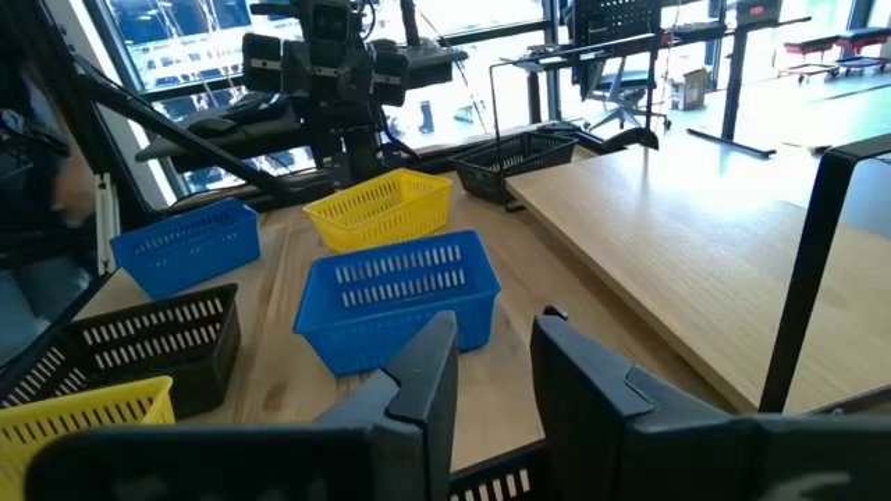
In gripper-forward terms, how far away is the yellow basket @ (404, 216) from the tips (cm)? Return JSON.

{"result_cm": 41.8}

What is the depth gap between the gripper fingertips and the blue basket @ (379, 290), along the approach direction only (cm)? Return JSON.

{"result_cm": 29.5}

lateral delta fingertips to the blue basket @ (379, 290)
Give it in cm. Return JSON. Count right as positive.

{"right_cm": -8.2}

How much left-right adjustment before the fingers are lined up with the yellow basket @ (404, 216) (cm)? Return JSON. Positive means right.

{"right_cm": -7.0}

